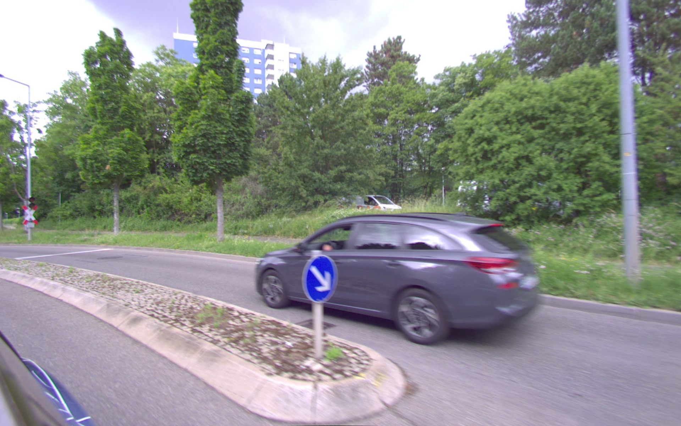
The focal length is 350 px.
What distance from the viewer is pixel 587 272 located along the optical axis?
3.04 metres

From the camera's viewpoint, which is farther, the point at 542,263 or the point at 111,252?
the point at 111,252

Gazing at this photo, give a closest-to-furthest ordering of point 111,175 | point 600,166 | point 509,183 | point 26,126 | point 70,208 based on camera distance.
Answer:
1. point 600,166
2. point 509,183
3. point 111,175
4. point 26,126
5. point 70,208

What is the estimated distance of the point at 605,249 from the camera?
310cm

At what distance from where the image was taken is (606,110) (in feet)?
33.3

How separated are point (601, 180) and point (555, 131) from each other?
6.37 ft

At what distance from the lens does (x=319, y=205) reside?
22721mm

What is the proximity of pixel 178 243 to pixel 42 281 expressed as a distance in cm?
759

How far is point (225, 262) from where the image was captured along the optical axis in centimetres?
1150

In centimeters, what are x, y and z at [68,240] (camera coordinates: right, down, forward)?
(-1597, 169, 2121)

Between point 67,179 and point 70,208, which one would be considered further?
point 67,179

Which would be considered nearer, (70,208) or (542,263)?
(542,263)

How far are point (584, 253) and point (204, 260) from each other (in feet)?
36.7

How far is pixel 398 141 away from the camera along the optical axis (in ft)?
107

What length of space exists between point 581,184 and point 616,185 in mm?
997

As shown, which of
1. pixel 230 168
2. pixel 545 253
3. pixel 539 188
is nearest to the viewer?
pixel 545 253

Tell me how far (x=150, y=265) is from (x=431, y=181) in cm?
2474

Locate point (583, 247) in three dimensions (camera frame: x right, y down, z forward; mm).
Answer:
(2185, 304, 3119)

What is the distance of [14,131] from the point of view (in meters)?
27.4

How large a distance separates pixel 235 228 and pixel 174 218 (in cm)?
732

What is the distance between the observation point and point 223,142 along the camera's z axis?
1402 cm

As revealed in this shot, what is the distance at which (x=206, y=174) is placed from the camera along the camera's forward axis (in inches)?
547

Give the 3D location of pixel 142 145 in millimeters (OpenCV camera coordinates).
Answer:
(-11310, -3814, 20783)
